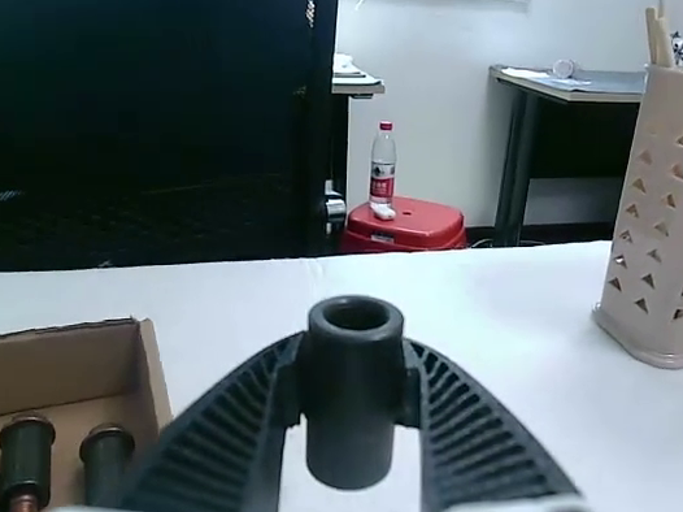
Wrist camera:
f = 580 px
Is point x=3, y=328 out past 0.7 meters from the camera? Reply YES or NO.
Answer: NO
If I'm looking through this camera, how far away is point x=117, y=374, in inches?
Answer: 11.1 inches
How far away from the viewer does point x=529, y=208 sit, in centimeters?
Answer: 186.4 centimeters
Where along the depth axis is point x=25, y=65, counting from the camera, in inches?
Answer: 25.2 inches
